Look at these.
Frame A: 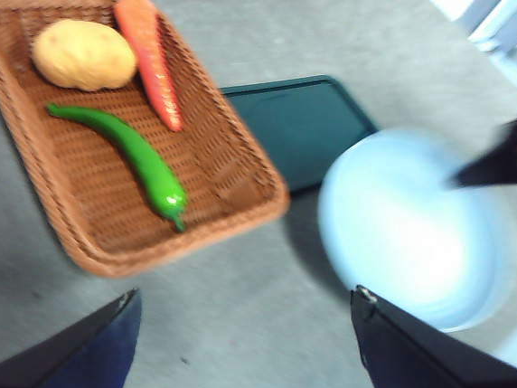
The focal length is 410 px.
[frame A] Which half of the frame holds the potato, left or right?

left

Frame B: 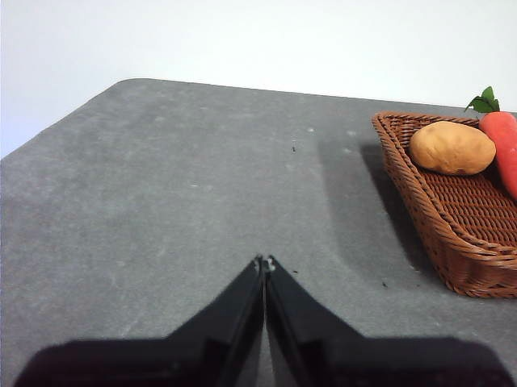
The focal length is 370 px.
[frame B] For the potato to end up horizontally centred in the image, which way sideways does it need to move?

left

